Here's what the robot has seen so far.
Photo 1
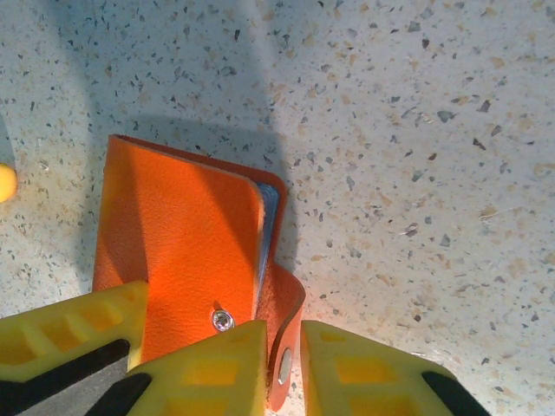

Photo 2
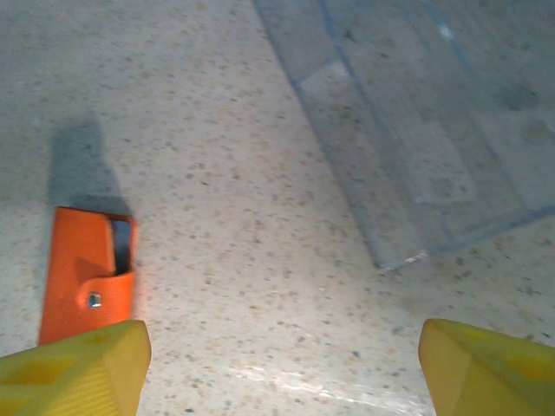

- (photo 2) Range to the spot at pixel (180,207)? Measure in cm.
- 19.7cm
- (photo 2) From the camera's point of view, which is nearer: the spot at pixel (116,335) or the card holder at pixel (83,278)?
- The spot at pixel (116,335)
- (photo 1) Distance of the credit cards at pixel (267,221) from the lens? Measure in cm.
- 10.6cm
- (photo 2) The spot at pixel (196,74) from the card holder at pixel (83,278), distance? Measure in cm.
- 14.1cm
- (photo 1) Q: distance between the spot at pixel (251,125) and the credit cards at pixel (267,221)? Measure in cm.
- 3.5cm
